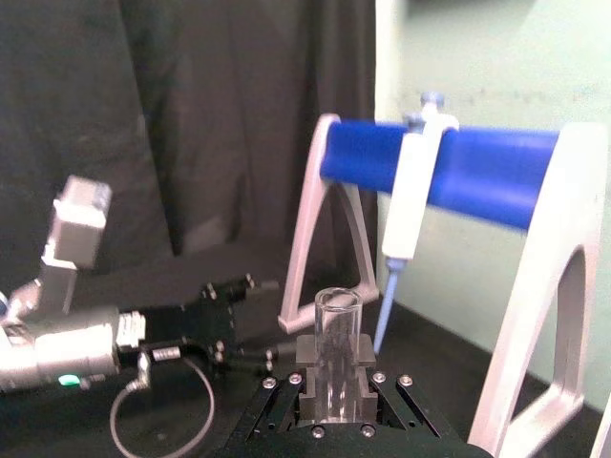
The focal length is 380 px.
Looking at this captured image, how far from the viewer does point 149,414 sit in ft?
1.255

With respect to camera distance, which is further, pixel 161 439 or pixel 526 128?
pixel 526 128

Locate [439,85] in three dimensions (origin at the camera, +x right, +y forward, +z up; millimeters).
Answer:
(266, 740, 286)

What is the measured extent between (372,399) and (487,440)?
0.677 feet

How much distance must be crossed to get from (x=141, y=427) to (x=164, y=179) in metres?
0.455

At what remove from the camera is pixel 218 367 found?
31.7 centimetres

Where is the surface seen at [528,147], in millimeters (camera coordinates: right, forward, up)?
(158, 264, 58)

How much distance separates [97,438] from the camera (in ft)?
1.182

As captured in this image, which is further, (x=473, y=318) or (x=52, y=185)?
(x=473, y=318)

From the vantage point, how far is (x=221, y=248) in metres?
0.781

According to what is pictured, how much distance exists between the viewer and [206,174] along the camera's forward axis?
0.744 meters

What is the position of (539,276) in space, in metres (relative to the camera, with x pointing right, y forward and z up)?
(0.155, 0.246, -0.031)

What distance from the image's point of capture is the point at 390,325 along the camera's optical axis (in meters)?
0.520

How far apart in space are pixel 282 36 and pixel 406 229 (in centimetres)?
57.7

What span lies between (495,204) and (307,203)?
0.239 metres

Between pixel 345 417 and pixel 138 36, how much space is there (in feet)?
2.219

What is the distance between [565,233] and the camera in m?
0.242

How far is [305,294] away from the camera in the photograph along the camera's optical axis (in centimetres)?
60.8

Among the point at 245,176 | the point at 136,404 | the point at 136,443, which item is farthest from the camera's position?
the point at 245,176

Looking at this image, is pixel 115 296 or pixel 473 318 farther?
pixel 473 318

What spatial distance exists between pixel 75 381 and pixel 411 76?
77.4cm

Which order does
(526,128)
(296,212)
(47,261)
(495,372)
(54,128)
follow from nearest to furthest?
(47,261), (495,372), (54,128), (526,128), (296,212)

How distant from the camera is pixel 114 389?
0.417 meters
